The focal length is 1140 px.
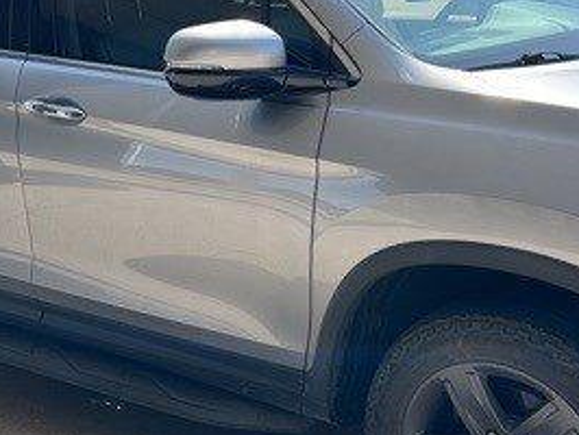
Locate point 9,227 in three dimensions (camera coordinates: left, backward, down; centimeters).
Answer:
(87, -355, 3)

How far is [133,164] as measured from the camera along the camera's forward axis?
3.15 metres

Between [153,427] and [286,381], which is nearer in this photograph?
[286,381]

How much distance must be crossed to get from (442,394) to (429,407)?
0.05m

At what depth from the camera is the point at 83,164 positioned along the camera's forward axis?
3.27 meters

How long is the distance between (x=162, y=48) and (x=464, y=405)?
130 cm

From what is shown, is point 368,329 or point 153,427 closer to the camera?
point 368,329

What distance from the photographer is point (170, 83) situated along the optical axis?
282cm

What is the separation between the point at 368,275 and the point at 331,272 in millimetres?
110

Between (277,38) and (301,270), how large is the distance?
1.95ft

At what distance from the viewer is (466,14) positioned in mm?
3176

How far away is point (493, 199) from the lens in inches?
99.1

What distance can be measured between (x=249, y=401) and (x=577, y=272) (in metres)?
1.10

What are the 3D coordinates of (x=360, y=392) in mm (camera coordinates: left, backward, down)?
(-190, -3049, 471)

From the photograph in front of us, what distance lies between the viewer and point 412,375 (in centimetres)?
277

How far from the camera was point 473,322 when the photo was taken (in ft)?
8.79

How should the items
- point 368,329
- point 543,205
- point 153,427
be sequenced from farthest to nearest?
point 153,427
point 368,329
point 543,205

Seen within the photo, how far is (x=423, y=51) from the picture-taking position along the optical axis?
2.86 m

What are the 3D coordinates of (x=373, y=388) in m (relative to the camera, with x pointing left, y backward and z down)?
(-0.21, -2.89, 0.44)

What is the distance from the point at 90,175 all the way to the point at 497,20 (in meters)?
1.23

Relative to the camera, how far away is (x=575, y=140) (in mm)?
2444

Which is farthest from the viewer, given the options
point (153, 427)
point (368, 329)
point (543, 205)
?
point (153, 427)
